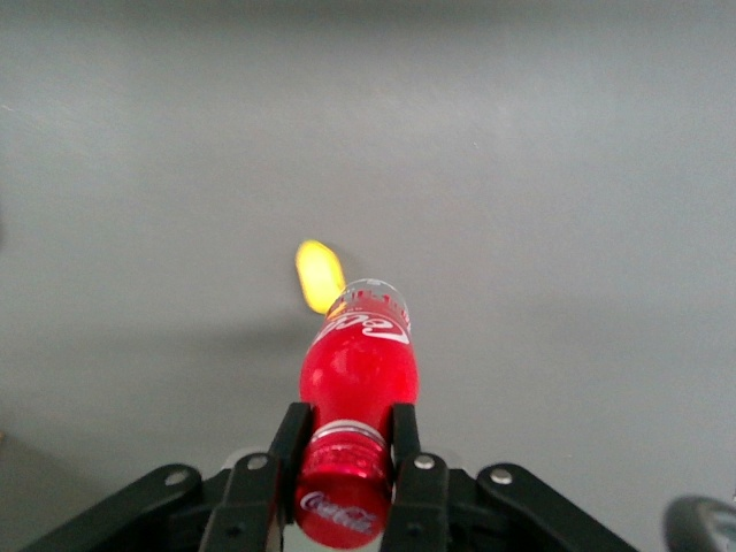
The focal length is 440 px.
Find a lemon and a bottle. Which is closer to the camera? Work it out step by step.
Lemon: at (319, 276), depth ≈ 48.8 cm
Bottle: at (354, 397), depth ≈ 14.2 cm
Depths: 14.2 < 48.8
Closer to the camera: bottle
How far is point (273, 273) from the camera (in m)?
0.54
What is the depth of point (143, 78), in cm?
48.8
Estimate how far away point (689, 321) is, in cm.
57.7
